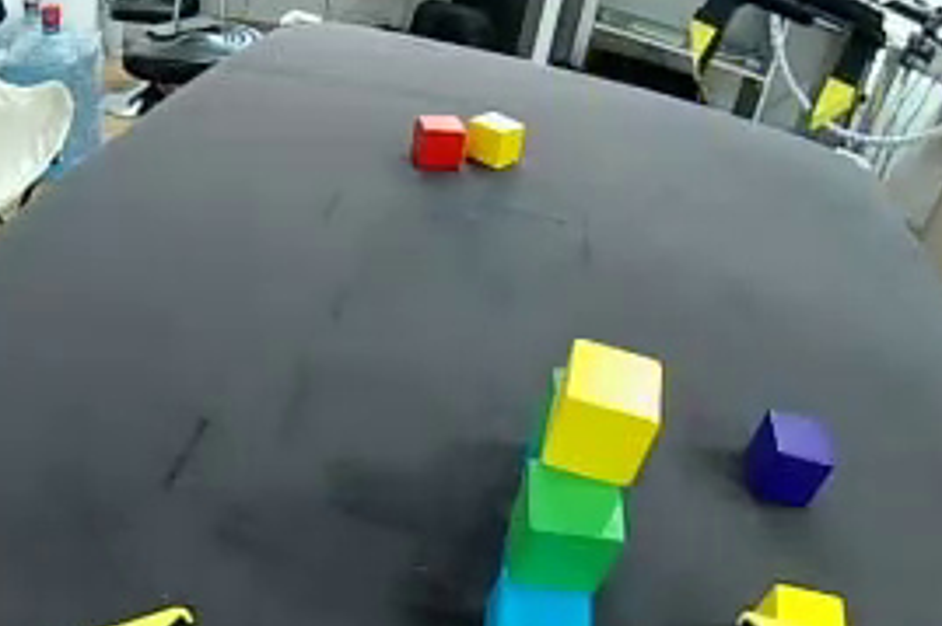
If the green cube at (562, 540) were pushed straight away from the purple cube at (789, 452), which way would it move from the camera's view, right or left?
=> left
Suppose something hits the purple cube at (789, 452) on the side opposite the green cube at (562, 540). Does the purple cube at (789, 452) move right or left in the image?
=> left
